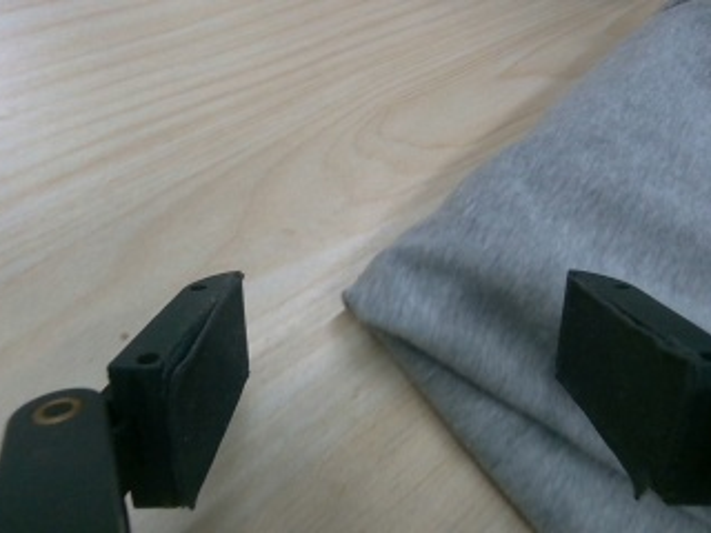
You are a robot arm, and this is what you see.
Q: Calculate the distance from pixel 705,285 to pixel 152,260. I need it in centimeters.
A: Close to 15.1 cm.
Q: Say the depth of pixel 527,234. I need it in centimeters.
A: 10.9 cm from the camera.
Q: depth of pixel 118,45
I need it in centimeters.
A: I'd say 17.1 cm.
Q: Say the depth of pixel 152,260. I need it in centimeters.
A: Depth: 13.3 cm.
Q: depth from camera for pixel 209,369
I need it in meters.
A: It's about 0.080 m away.
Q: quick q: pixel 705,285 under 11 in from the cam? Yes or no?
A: Yes
